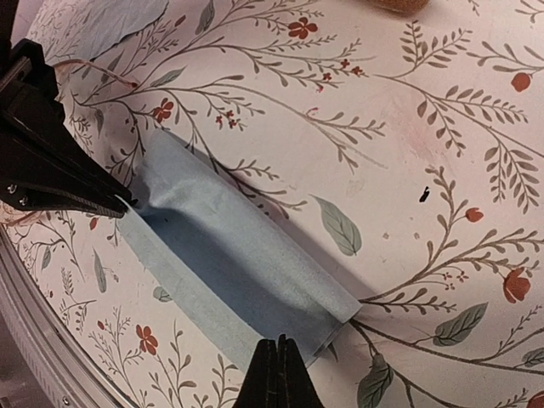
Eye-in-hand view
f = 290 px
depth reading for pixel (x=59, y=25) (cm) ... 27.7
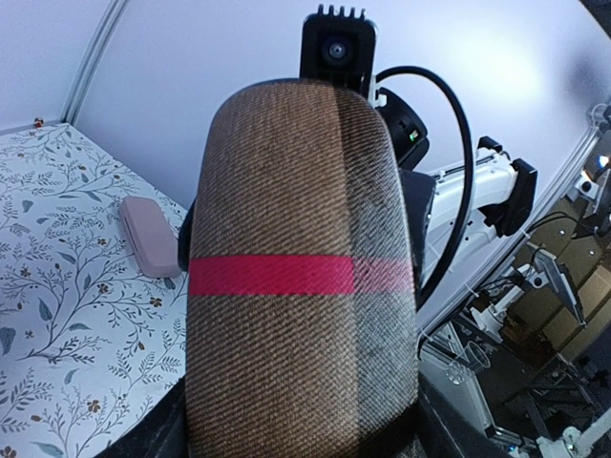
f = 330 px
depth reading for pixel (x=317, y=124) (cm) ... 8.9
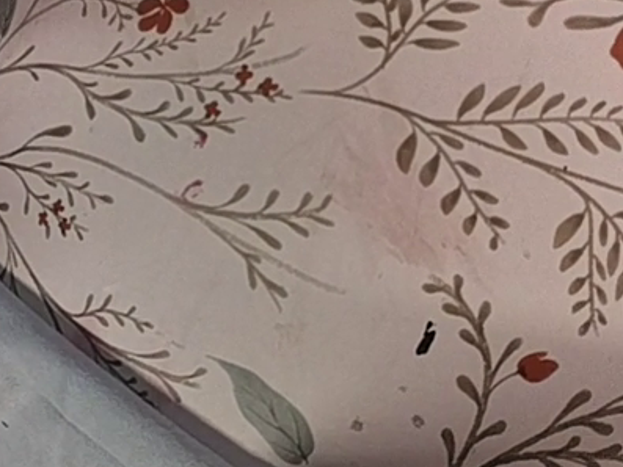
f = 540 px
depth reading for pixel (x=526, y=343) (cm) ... 8.6
